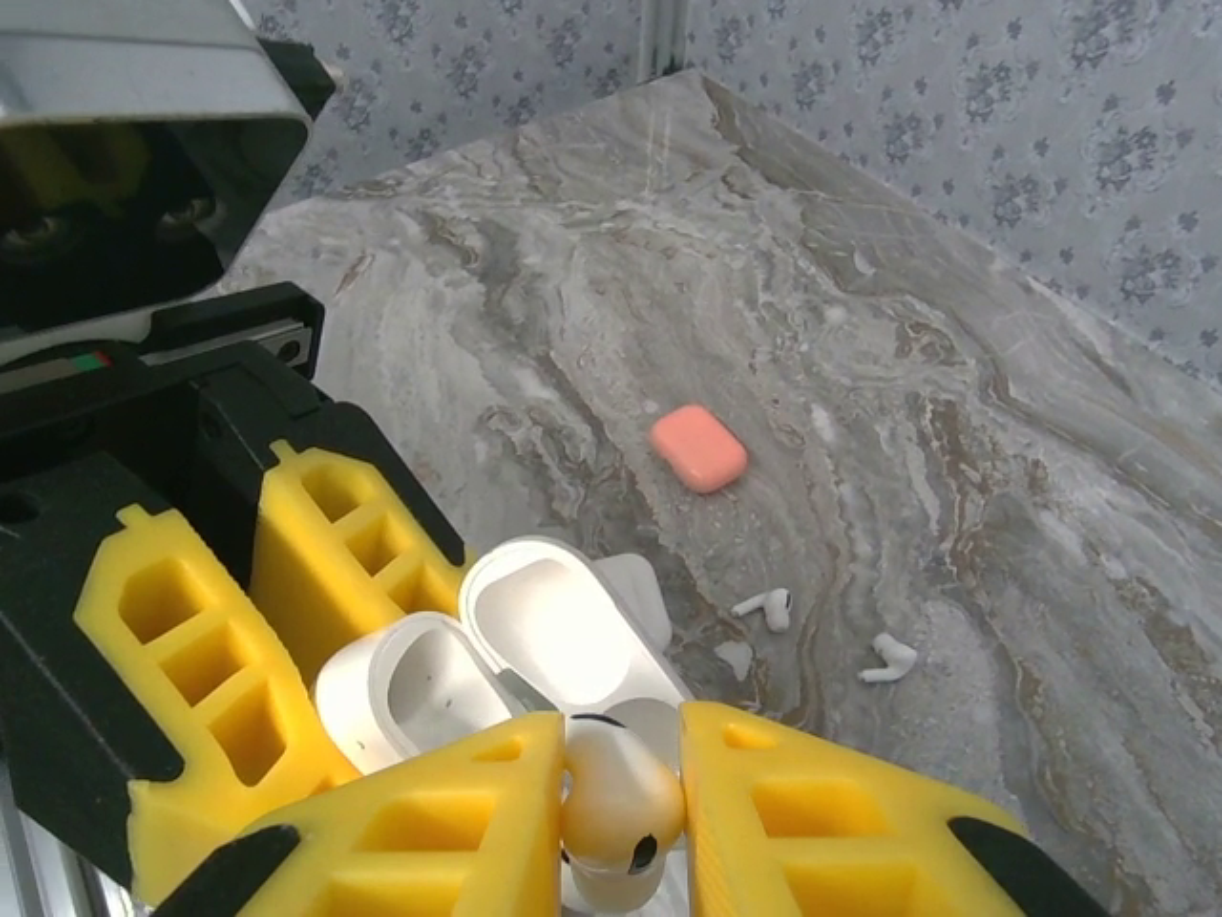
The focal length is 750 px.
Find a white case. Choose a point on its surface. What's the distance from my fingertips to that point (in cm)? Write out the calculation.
Where the fingertips would meet: at (621, 741), depth ≈ 9.3 cm
White case: at (644, 589), depth ≈ 39.4 cm
Ahead = object depth - fingertip depth = 39.4 - 9.3 = 30.1 cm
Right of the fingertips ≈ 1.5 cm
Down from the fingertips ≈ 3.3 cm
Total distance = √(ahead² + right² + down²) = √(30.1² + 1.5² + 3.3²) = 30.3 cm
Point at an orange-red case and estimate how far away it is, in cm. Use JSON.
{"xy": [695, 451], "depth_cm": 45.3}
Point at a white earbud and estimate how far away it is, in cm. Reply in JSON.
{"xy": [621, 784], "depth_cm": 8.6}
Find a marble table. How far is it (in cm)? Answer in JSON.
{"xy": [993, 480], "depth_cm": 47.0}
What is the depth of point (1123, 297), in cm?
56.8
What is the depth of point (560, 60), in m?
0.781
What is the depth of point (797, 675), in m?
0.389
